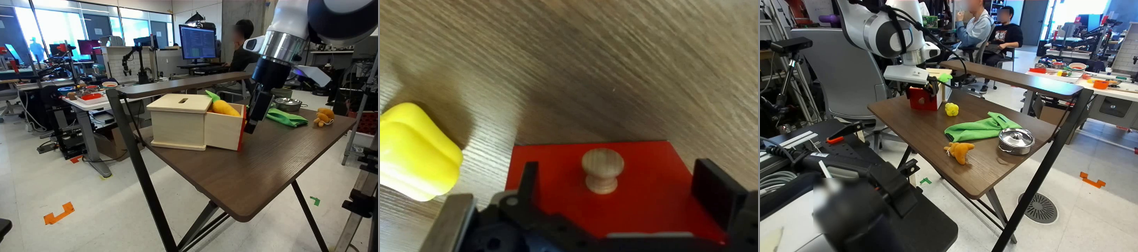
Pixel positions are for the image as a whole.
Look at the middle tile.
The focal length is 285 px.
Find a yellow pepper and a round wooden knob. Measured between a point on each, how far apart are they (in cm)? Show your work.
Yellow pepper: at (404, 153), depth ~ 16.5 cm
Round wooden knob: at (602, 164), depth ~ 16.2 cm
Offset across the image ~ 11.4 cm
Depth offset = 16.5 - 16.2 = 0.3 cm
Total distance = sqrt(offset across the image**2 + depth offset**2) = sqrt(11.4**2 + 0.3**2) = 11.4 cm
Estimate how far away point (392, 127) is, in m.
0.164
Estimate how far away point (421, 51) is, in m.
0.169
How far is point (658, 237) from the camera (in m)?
0.096
